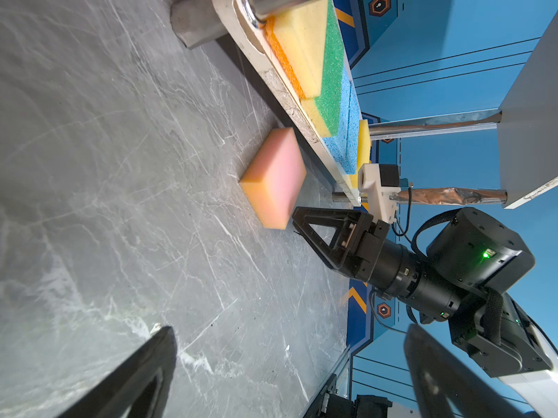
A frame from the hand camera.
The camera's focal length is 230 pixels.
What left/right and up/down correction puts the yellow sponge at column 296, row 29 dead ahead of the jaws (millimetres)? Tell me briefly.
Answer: Translate 6mm right and 116mm up.
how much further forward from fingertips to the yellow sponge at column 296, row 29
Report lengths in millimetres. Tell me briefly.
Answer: About 133mm, forward only.
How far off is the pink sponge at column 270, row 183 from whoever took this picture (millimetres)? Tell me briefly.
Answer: It's about 247mm away.
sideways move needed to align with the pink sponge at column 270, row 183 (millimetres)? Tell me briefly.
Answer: For the pink sponge at column 270, row 183: 19mm left.
